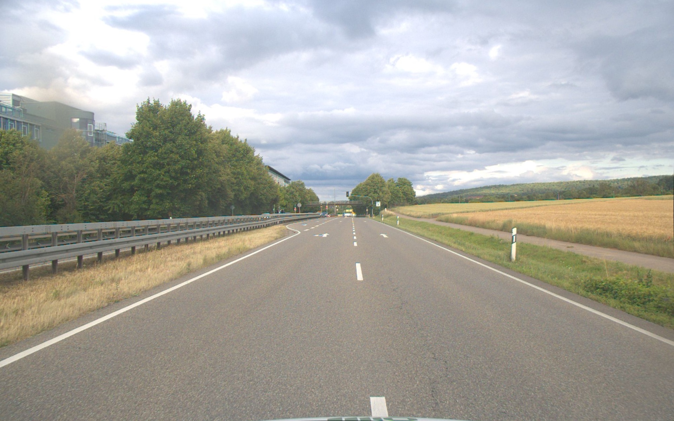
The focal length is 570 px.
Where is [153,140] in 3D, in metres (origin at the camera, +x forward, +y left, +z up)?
(57.29, 19.11, 6.46)

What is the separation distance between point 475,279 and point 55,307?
8302mm

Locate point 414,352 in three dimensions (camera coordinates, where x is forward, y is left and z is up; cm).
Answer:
(609, -77, -149)

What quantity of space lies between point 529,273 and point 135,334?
9939 millimetres

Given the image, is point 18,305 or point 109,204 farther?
point 109,204

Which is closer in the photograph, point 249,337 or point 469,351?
point 469,351

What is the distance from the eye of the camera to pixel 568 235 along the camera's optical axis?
34.7 metres

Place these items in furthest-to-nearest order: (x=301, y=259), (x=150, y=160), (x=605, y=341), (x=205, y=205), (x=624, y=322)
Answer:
(x=205, y=205) > (x=150, y=160) > (x=301, y=259) > (x=624, y=322) > (x=605, y=341)

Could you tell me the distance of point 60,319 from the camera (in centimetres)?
752

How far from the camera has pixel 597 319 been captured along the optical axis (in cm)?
806

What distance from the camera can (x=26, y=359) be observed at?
5661mm

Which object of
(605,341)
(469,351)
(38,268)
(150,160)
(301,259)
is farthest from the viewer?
(150,160)

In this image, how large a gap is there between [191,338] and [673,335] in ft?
19.3

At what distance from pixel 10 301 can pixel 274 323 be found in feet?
17.1

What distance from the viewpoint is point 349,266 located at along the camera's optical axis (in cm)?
1528

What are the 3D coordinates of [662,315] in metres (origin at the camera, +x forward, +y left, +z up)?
(8.13, -4.60, -1.49)

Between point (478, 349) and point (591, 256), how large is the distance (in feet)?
63.9

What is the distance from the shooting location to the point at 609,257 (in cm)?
2357

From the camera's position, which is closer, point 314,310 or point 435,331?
point 435,331

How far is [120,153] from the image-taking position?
232ft

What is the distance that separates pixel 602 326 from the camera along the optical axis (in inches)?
298

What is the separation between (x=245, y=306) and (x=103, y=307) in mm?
2146

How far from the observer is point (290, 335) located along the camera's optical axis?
6.88 m
